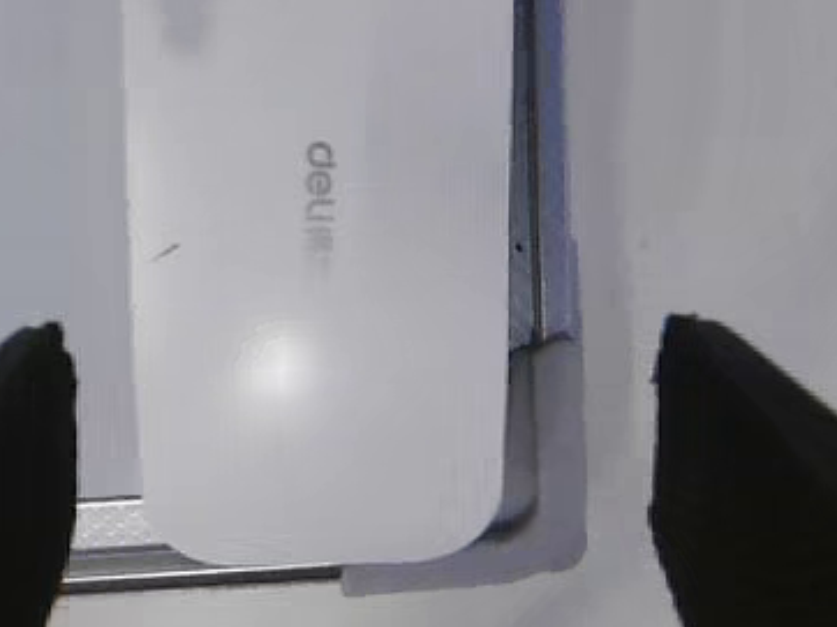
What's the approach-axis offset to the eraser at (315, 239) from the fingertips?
55 mm.
